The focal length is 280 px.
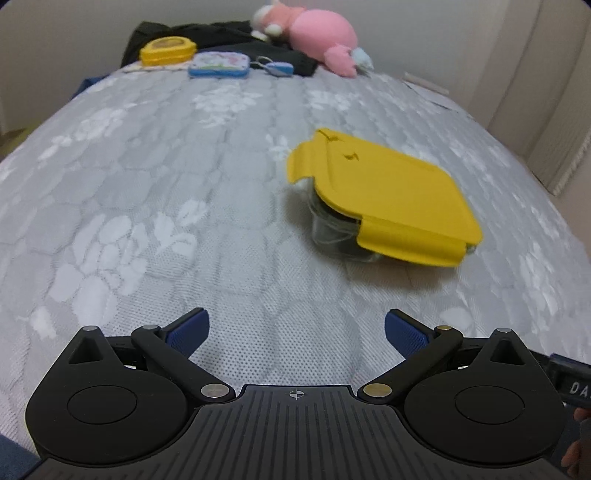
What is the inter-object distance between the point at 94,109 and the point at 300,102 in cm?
42.3

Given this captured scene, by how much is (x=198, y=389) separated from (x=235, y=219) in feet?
0.720

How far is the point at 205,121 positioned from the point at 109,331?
347mm

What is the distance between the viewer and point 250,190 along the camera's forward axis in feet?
0.990

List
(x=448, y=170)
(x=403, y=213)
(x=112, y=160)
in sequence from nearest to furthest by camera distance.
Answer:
1. (x=403, y=213)
2. (x=112, y=160)
3. (x=448, y=170)

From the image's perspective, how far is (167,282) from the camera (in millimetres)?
206

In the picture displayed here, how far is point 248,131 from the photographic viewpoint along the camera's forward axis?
39.2 cm

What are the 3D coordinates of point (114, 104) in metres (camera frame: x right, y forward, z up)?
(-0.352, 0.399, 0.270)

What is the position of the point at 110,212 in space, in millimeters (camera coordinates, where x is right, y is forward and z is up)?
(-192, 238, 31)

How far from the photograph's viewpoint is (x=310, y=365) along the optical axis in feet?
0.626

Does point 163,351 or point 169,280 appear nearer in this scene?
point 163,351

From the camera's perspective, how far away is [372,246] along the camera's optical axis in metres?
0.214

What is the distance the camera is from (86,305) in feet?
0.562

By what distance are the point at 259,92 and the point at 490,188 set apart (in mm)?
535

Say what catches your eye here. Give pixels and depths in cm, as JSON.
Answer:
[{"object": "pink plush toy", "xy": [314, 31], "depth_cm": 72.2}, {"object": "yellow lid", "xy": [384, 195], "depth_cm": 23.9}, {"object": "blue key fob", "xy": [275, 68], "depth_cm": 60.5}, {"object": "blue-rimmed case", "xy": [218, 65], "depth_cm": 53.7}, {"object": "small yellow box", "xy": [168, 50], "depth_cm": 54.6}]

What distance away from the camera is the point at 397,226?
8.35 inches

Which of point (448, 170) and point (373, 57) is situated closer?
point (448, 170)

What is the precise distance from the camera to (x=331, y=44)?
0.743 meters
